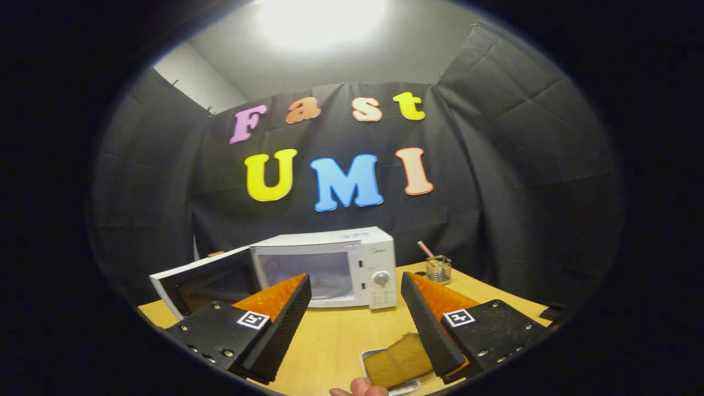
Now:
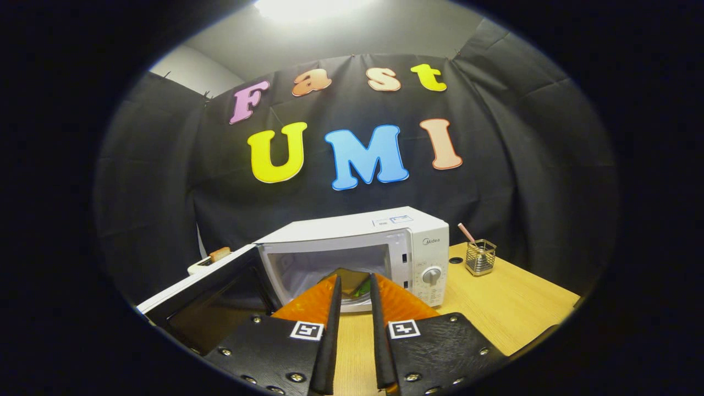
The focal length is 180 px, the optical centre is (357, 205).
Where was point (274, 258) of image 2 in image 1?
[262, 260]
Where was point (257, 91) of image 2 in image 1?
[256, 114]
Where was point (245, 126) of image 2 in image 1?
[243, 147]
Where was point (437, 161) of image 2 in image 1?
[409, 187]
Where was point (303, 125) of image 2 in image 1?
[293, 152]
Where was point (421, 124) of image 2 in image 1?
[397, 153]
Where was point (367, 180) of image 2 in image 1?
[346, 204]
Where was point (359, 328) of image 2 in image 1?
[324, 322]
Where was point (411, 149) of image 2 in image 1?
[386, 176]
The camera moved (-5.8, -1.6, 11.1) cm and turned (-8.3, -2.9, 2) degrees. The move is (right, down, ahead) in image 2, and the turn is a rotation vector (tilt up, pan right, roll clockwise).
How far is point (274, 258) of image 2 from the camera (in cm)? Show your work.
In image 1: (262, 260)
Lens distortion: too large to triangulate
Estimated depth ≈ 35.4 cm
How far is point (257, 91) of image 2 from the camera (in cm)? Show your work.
In image 1: (256, 114)
Lens distortion: too large to triangulate
Estimated depth ≈ 73.7 cm
